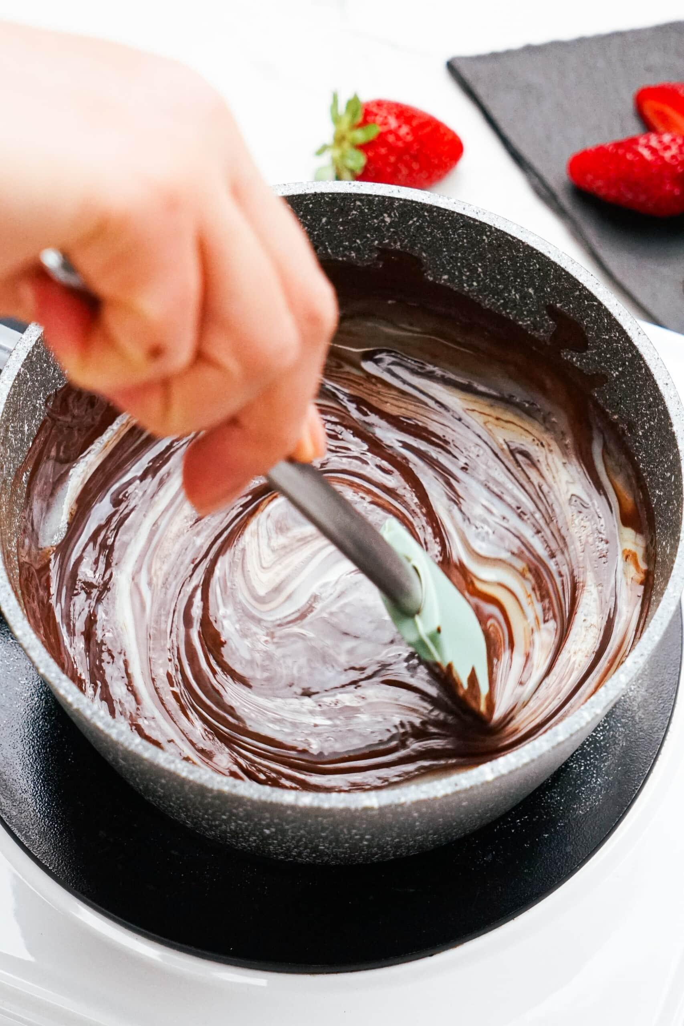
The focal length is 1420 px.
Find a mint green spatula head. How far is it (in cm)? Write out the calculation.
Pixel: (443, 625)
Endpoints: (390, 520), (490, 719)
Apparent size = √((490 − 390)² + (719 − 520)²) = 223 px
Actual size ≈ 5.4 cm
Distance = focal length × actual size ÷ apparent size = 1420 × 5.4 ÷ 223 = 34.4 cm
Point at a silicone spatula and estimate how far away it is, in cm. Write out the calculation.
Pixel: (378, 561)
Endpoints: (41, 257), (492, 705)
Apparent size = √((492 − 41)² + (705 − 257)²) = 636 px
Actual size ≈ 15.2 cm
Distance = focal length × actual size ÷ apparent size = 1420 × 15.2 ÷ 636 = 33.9 cm
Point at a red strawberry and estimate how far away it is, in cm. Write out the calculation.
Pixel: (389, 145)
Endpoints: (317, 150), (461, 152)
Apparent size = √((461 − 317)² + (152 − 150)²) = 144 px
Actual size ≈ 4.6 cm
Distance = focal length × actual size ÷ apparent size = 1420 × 4.6 ÷ 144 = 45.4 cm
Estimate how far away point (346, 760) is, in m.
0.344
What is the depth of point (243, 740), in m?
0.347
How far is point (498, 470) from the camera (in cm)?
39.9
